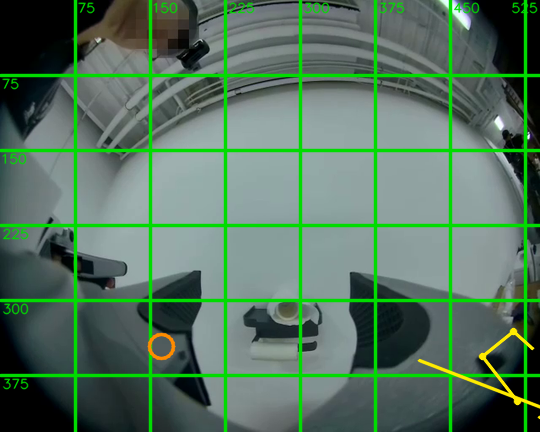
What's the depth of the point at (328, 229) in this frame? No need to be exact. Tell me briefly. Roughly 385 mm.
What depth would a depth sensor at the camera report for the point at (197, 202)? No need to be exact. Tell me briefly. Looks like 536 mm.
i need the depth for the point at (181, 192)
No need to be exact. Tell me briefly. Depth: 589 mm.
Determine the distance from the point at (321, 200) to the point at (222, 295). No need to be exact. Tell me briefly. roughly 465 mm
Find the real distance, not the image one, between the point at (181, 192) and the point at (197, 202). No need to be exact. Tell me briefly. roughly 157 mm
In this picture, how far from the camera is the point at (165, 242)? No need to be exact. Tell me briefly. 490 mm or so.
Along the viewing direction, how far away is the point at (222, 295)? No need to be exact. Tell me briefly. About 361 mm from the camera.
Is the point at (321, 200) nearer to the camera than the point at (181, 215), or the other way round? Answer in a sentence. It looks like the point at (321, 200) is nearer.
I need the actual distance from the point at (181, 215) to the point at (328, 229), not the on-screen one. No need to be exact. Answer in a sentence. They're about 627 mm apart.
